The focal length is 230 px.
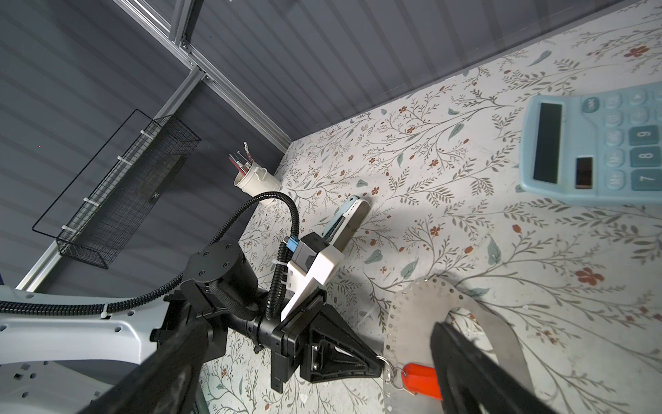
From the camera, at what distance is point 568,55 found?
0.303 m

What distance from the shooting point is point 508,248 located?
0.244m

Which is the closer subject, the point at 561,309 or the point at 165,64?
the point at 561,309

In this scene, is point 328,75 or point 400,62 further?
point 328,75

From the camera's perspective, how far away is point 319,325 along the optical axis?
24.8 centimetres

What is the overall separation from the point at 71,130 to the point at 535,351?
3.094 feet

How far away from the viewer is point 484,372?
0.228 ft

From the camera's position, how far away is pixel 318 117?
30.37 inches

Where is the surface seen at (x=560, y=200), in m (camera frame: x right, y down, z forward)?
(0.228, -0.001, 0.218)

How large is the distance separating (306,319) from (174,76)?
2.676 ft

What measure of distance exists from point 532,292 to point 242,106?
89.0 centimetres

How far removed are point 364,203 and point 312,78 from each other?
41.0 cm

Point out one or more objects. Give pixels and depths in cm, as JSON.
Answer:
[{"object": "pale blue stapler", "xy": [349, 218], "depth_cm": 40.2}]

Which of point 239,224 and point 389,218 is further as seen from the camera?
point 239,224

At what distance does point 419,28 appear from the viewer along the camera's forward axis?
0.435 m

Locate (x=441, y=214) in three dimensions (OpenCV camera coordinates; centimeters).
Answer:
(16.8, 1.6, 31.7)

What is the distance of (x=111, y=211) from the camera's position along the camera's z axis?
2.038 feet

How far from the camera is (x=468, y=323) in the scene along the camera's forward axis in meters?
0.236
